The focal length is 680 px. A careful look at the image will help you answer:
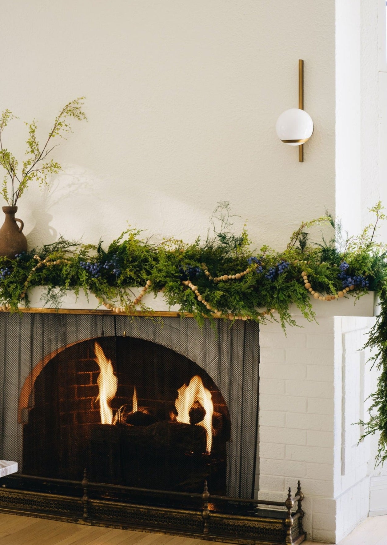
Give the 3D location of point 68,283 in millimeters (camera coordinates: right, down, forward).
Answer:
(-688, 61, 3782)

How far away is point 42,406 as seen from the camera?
4.17 meters

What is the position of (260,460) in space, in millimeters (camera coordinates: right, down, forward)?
(355, 1001, 3617)

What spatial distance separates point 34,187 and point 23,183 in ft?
0.22

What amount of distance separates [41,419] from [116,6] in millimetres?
2467

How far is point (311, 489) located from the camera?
3497 millimetres

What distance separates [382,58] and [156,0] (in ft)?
4.57

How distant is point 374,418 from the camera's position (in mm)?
3256

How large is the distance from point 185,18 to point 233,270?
1.43 metres

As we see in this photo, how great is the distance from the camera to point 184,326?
377 cm

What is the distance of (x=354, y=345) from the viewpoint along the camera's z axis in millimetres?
3776

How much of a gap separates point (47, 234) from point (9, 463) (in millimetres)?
1647

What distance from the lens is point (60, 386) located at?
4.12m

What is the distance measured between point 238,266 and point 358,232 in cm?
86

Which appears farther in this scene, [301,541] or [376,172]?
[376,172]

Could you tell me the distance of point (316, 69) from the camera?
3493mm

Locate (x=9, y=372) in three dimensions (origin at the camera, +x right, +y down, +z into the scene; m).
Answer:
(-1.14, 0.62, 4.24)

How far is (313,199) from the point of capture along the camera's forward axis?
350 cm

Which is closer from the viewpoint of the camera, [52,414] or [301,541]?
[301,541]

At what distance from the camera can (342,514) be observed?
140 inches
